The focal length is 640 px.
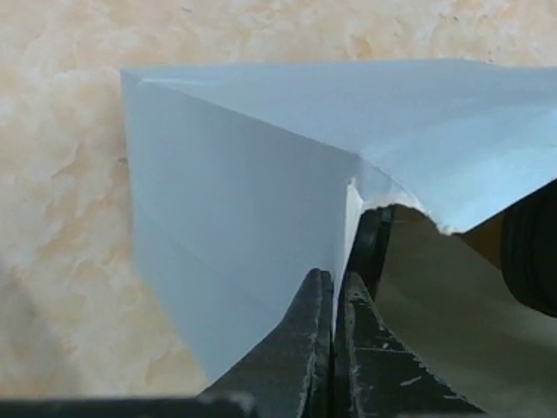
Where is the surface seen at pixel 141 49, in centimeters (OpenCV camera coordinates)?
(-8.7, -10.3, 42.4)

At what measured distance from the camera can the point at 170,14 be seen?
0.435 meters

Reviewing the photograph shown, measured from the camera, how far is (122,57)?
1.375ft

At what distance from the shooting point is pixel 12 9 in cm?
41.1

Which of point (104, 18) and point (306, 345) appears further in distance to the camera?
point (104, 18)

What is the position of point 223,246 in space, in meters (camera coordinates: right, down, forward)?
(-0.018, 0.012, 0.219)

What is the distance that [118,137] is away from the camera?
40.4 cm

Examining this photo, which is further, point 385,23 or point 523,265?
point 385,23

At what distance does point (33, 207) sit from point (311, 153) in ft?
0.881

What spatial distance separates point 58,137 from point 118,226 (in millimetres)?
65

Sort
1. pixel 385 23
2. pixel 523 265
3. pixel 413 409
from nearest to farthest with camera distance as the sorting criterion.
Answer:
pixel 413 409
pixel 523 265
pixel 385 23

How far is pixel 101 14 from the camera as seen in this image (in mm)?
424

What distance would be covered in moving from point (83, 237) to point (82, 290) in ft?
0.102

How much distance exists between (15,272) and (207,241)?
0.183 metres

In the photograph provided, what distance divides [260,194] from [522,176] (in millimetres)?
88

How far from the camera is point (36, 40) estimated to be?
1.342 feet

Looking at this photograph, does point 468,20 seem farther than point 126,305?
Yes

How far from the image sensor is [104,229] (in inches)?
15.20

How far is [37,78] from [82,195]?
7.9 cm

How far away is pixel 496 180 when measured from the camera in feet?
0.372

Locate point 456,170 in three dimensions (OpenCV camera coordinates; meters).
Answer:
(0.033, -0.007, 0.115)

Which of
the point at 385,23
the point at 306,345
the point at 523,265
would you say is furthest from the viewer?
the point at 385,23

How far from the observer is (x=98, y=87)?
1.343ft
